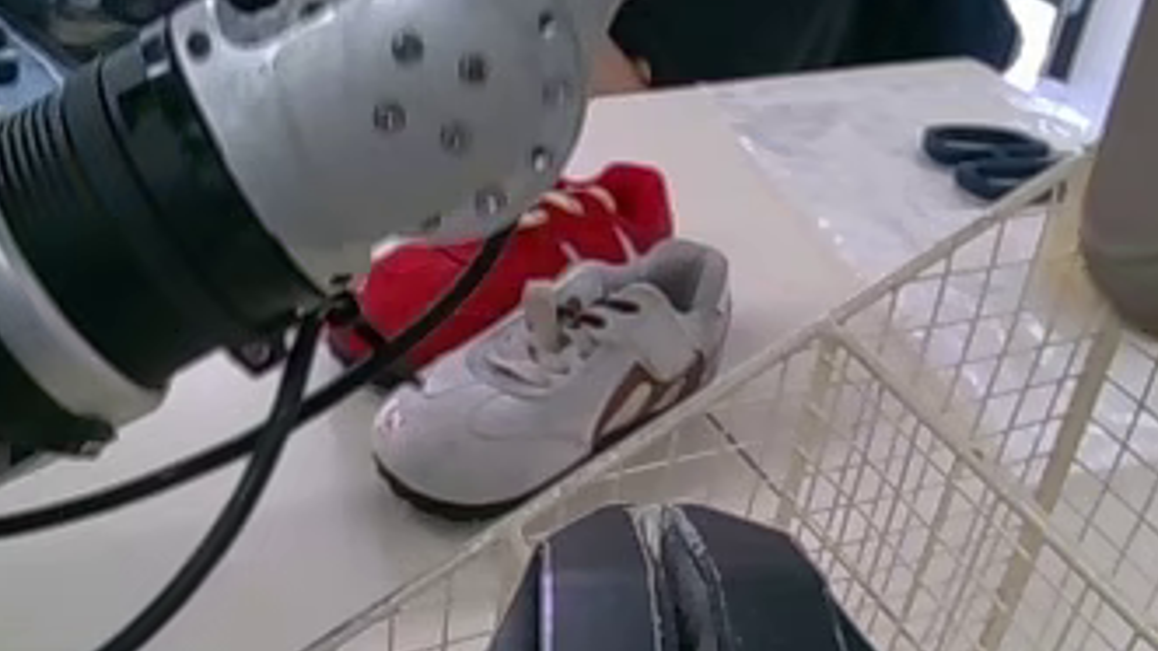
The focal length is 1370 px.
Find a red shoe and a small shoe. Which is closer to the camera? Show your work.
Red shoe: pixel (610, 218), depth ≈ 57.9 cm
Small shoe: pixel (610, 341), depth ≈ 51.9 cm
Comparison: 51.9 < 57.9
Closer to the camera: small shoe
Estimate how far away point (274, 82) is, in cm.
23.5
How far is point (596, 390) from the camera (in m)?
0.517
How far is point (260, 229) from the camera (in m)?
0.243
